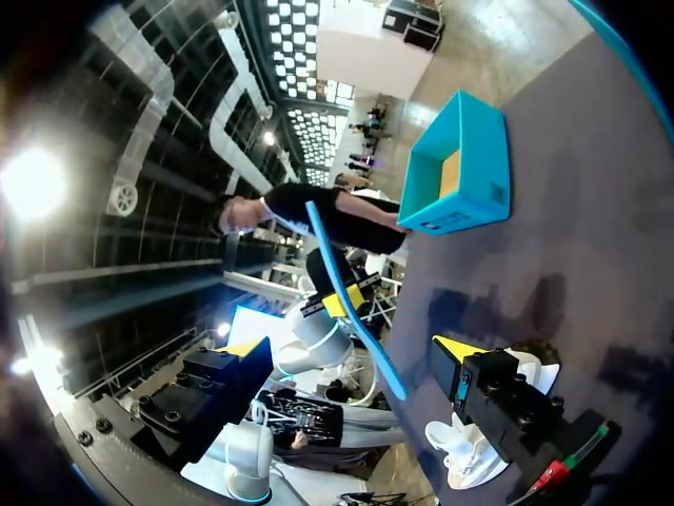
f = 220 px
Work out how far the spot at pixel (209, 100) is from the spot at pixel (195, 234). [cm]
Approx. 333.5 cm
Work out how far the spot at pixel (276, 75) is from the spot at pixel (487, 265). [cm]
Approx. 779.3 cm
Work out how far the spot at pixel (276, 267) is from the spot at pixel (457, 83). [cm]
Approx. 712.5 cm
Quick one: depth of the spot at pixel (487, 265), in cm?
Approx. 42.6 cm
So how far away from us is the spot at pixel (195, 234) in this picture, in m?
Approx. 4.672 m
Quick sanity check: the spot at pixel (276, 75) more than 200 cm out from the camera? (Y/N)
Y
